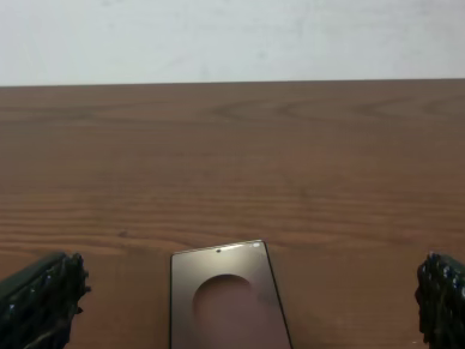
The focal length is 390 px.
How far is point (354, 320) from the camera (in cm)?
26.5
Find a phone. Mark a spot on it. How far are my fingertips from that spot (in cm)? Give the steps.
Where the fingertips would meet: at (248, 275), depth ≈ 9.5 cm
Phone: at (227, 311), depth ≈ 27.1 cm
Ahead = object depth - fingertip depth = 27.1 - 9.5 = 17.6 cm
Right of the fingertips ≈ -1.7 cm
Down from the fingertips ≈ 8.7 cm
Total distance = sqrt(ahead^2 + right^2 + down^2) = sqrt(17.6^2 + (-1.7)^2 + 8.7^2) = 19.7 cm
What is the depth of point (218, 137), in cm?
46.9
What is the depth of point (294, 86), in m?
0.590
